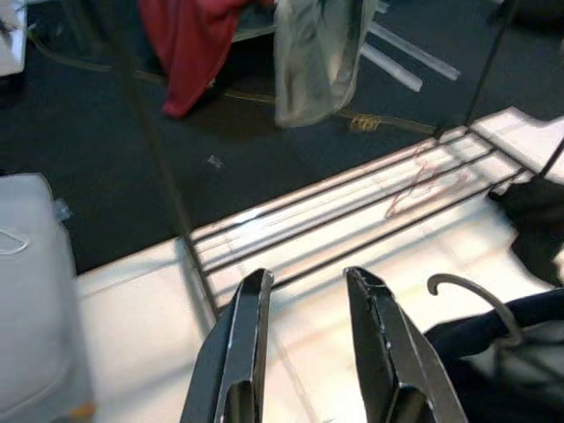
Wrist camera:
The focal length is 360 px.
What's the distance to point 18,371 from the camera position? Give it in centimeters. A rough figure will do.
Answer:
57 centimeters
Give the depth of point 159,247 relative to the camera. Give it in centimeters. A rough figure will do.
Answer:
108 centimeters
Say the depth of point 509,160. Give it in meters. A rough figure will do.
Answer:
1.06 meters
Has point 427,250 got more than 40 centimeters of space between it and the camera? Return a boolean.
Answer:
true
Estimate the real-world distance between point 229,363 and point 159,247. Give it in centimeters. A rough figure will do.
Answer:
108 centimeters
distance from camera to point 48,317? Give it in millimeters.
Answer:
633 millimeters
